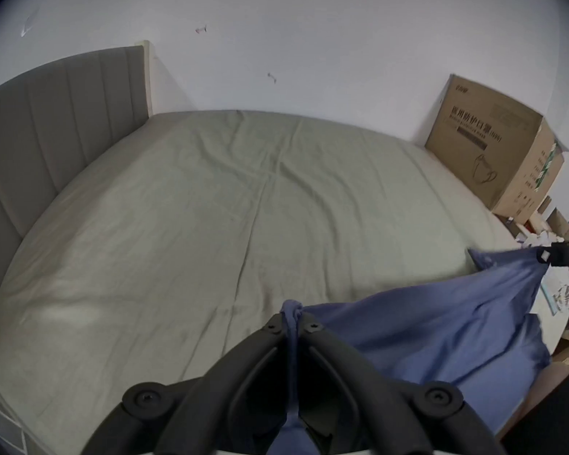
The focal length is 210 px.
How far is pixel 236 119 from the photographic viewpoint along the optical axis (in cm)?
72.8

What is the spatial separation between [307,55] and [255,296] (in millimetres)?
963

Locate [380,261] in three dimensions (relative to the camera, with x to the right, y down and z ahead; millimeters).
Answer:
(156, 55, 309)

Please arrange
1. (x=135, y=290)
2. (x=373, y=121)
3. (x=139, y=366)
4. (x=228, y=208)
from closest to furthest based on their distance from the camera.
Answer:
(x=139, y=366)
(x=135, y=290)
(x=228, y=208)
(x=373, y=121)

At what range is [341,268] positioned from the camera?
0.290 meters

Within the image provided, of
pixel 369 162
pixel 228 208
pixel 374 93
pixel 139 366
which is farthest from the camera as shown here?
pixel 374 93

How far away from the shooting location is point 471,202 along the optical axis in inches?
22.73

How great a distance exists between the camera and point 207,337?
199 millimetres

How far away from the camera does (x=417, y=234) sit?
37.1 centimetres

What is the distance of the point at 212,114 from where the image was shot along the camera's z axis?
779 mm

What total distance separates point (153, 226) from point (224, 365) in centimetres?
31.3

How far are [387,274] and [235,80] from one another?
0.953 m

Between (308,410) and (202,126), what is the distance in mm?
789

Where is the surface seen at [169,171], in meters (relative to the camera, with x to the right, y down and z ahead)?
(-0.265, -0.128, 0.418)

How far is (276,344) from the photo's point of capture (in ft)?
0.253

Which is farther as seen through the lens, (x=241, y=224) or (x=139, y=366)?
(x=241, y=224)

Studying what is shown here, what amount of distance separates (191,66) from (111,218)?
811mm

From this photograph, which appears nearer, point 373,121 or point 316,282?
point 316,282

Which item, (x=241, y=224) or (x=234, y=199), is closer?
(x=241, y=224)

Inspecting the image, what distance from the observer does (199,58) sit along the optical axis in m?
0.664

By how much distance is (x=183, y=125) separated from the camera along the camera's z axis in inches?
25.68

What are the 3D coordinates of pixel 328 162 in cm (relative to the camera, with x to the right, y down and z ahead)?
(11.7, -17.8, 53.5)

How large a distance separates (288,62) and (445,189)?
0.826 metres
